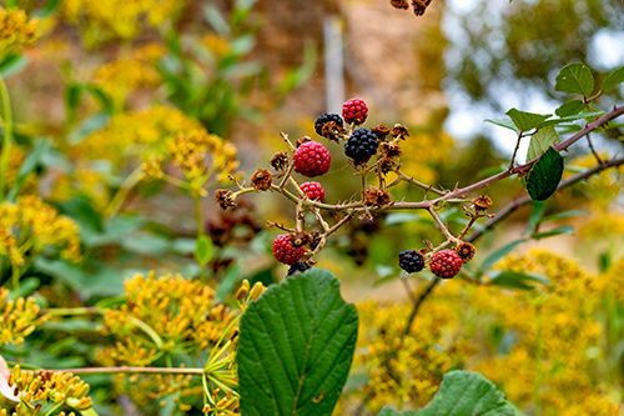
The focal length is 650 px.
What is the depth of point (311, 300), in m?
0.217
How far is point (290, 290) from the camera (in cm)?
21.7
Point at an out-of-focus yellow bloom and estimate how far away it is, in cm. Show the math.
Pixel: (49, 389)
Opposite edges: (9, 382), (90, 397)
Apparent size = sqrt((90 - 9)**2 + (397 - 382)**2) = 82 px
Physical size ~ 3.2 cm
Depth = focal length * physical size / apparent size = 650 * 3.2 / 82 = 25.4 cm
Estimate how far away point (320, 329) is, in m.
0.216
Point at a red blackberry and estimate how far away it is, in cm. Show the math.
Pixel: (312, 159)
Opposite edges: (292, 158), (331, 160)
Apparent size = sqrt((331 - 292)**2 + (160 - 158)**2) = 39 px
Physical size ~ 1.5 cm
Depth = focal length * physical size / apparent size = 650 * 1.5 / 39 = 25.0 cm
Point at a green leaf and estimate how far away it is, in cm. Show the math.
Pixel: (296, 347)
Opposite edges: (271, 414), (326, 270)
Apparent size = sqrt((326 - 271)**2 + (414 - 270)**2) = 154 px
Physical size ~ 5.1 cm
Depth = focal length * physical size / apparent size = 650 * 5.1 / 154 = 21.5 cm
